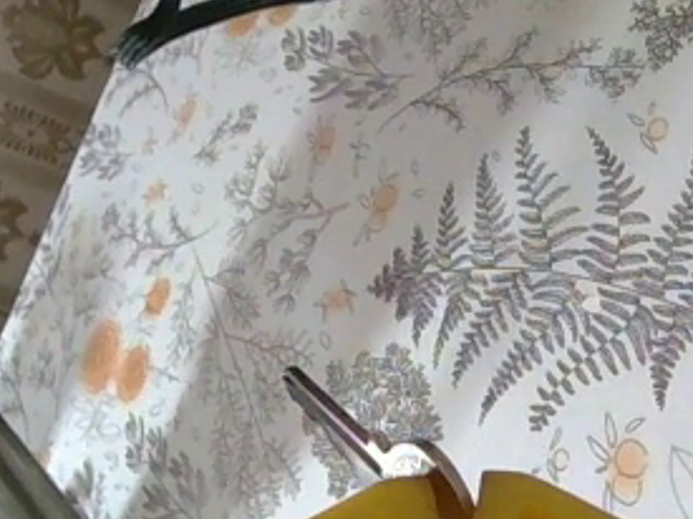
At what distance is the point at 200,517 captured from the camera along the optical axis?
0.429m

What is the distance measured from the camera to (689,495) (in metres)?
0.259

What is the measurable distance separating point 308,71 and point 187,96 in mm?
115

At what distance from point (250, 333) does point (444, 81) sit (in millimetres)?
140

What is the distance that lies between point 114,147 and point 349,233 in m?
0.256

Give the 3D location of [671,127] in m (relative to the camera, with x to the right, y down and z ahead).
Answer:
(0.100, -0.041, 0.293)

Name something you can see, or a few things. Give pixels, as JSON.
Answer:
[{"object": "small silvery key", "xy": [346, 437]}]

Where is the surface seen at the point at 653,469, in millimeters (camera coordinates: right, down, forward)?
(84, 57, 269)

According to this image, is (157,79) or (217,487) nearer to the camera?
(217,487)

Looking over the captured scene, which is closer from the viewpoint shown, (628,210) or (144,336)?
(628,210)

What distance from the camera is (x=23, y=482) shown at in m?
0.566

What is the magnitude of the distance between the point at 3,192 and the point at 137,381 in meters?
0.275

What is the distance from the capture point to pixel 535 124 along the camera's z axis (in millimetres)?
340

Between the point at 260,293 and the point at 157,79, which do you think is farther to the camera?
the point at 157,79

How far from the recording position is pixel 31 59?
703 millimetres

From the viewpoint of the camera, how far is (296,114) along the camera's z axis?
1.516 ft

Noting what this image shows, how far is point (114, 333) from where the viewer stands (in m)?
0.537

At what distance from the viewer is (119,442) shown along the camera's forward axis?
49.8cm
